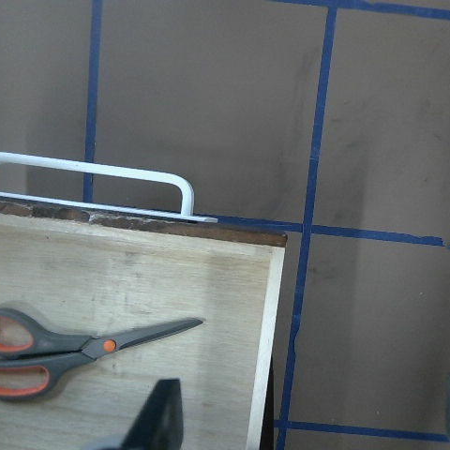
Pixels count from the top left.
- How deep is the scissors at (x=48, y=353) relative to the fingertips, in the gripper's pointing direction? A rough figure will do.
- 21 cm.
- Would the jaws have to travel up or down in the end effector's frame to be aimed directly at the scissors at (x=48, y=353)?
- Down.
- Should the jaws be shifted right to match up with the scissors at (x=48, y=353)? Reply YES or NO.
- NO.
